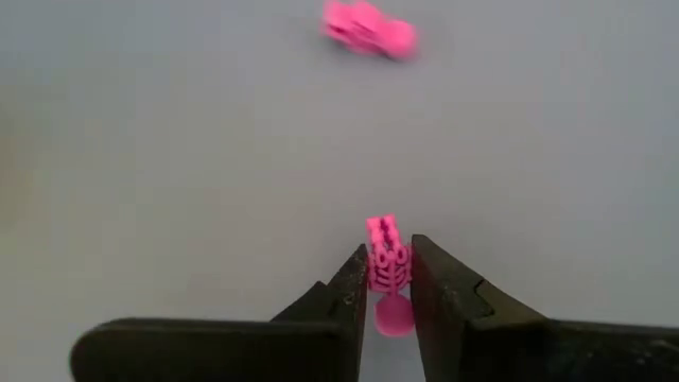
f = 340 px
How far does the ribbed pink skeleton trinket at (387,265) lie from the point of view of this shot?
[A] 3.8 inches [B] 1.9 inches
[A] 3.8 inches
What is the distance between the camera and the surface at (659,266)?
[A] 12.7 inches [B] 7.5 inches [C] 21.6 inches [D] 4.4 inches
[D] 4.4 inches
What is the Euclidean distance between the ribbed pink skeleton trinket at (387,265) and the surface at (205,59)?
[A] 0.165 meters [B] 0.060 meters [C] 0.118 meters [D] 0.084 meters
[C] 0.118 meters
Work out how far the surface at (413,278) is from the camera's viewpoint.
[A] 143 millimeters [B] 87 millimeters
[B] 87 millimeters
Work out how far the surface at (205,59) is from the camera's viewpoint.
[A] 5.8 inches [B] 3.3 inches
[A] 5.8 inches
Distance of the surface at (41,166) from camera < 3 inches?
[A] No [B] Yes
[A] No
